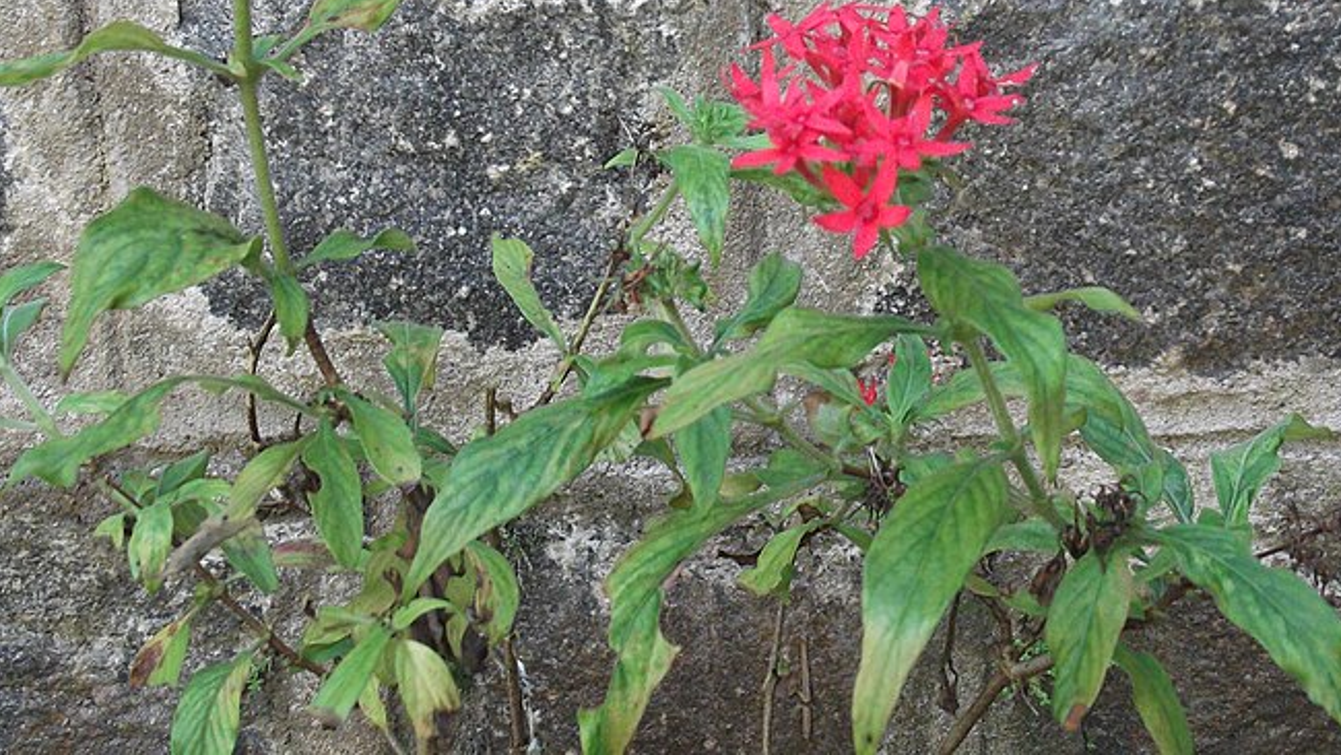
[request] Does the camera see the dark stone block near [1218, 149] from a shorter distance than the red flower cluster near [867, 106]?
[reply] no
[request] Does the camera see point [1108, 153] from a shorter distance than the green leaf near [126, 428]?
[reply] no
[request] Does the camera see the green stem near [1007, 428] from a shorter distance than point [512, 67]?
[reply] yes
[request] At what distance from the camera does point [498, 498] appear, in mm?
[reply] 521 millimetres
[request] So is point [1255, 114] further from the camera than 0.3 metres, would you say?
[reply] yes
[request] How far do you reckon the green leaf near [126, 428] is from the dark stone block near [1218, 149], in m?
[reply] 0.336 metres
